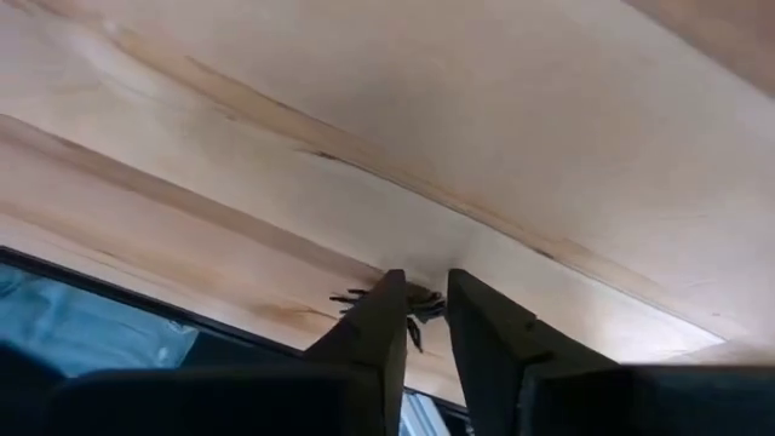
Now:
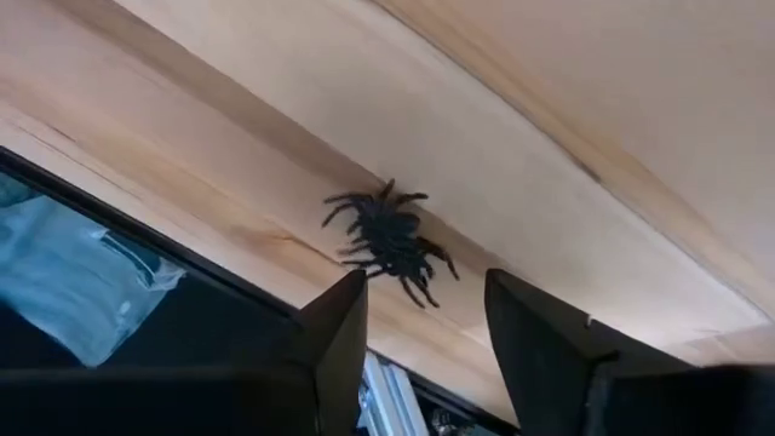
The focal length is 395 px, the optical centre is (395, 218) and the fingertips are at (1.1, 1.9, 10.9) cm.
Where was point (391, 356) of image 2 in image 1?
[415, 387]
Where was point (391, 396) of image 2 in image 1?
[418, 417]
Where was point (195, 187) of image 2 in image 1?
[219, 280]
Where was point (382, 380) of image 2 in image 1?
[408, 406]
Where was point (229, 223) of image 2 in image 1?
[254, 303]
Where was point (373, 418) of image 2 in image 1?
out of view
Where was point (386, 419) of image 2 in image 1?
[413, 433]
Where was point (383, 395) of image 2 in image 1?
[410, 417]
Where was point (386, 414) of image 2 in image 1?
[413, 430]
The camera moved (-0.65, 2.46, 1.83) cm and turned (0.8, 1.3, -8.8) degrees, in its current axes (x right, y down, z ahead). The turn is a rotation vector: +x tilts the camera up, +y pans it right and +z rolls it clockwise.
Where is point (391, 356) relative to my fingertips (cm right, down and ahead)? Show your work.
In image 1: (415, 387)
Lens distortion: small
Without the rotation = (415, 387) rotated by (-0.8, -1.3, 8.8) degrees = (379, 394)
Parallax in y = 394 - 356 = 38 px
Pixels from centre = 394 - 218 = 176 px
Depth = (focal length × move down - pixels from centre × move ahead) / parallax = (395 × 2.46 - 176 × 1.83) / 38 = (971.7 - 322.08) / 38 = 649.62 / 38 = 17.1 cm
Right of the camera = (x - centre x) × depth / focal length = (391 - 395) × 17.1 / 395 = -0.2 cm
Down from the camera = (y - centre y) × depth / focal length = (356 - 218) × 17.1 / 395 = 6.0 cm
Offset = (right, down, depth) - fingertips = (-0.2, 6.0, 17.1) - (1.1, 1.9, 10.9) = (-1.3, 4.1, 6.2) cm
Between the fingers? no
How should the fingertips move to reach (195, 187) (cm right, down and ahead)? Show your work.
In image 1: (219, 280)
Lens distortion: small
Without the rotation = (219, 280) rotated by (-0.8, -1.3, 8.8) degrees = (200, 258)
Parallax in y = 258 - 187 = 71 px
Pixels from centre = 258 - 218 = 40 px
Depth = (focal length × move down - pixels from centre × move ahead) / parallax = (395 × 2.46 - 40 × 1.83) / 71 = (971.7 - 73.2) / 71 = 898.5 / 71 = 12.7 cm
Right of the camera = (x - centre x) × depth / focal length = (195 - 395) × 12.7 / 395 = -6.4 cm
Down from the camera = (y - centre y) × depth / focal length = (187 - 218) × 12.7 / 395 = -1.0 cm
Offset = (right, down, depth) - fingertips = (-6.4, -1.0, 12.7) - (1.1, 1.9, 10.9) = (-7.5, -2.9, 1.8) cm
Between the fingers? no
